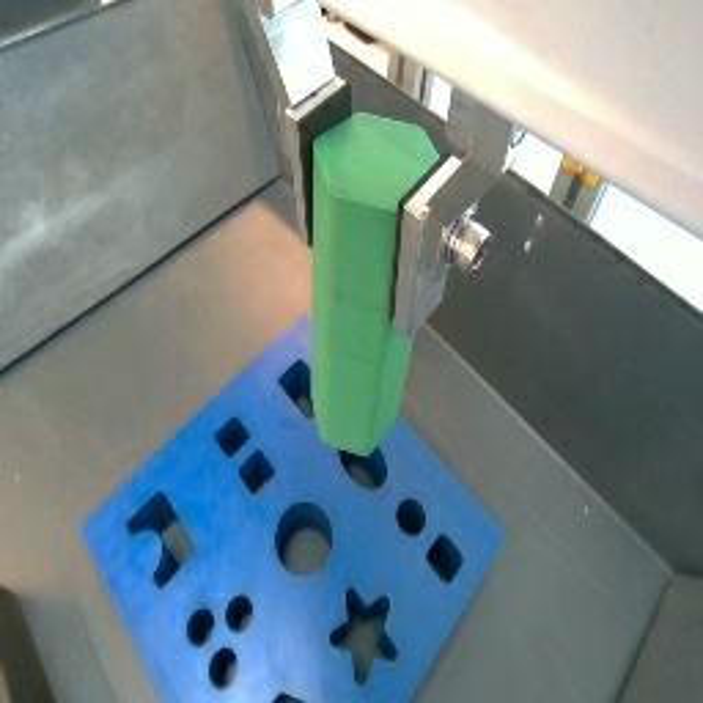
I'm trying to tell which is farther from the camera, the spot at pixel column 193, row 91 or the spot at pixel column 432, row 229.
The spot at pixel column 193, row 91 sits farther back.
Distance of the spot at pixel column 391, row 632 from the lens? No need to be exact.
Close to 12 in.
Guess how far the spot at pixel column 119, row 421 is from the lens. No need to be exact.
I'd estimate 16 in.
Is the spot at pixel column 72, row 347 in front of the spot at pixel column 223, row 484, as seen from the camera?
no
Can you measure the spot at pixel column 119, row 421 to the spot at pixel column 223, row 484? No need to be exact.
Somewhere around 6 in.
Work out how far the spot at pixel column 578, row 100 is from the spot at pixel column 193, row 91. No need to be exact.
It's about 21 in.
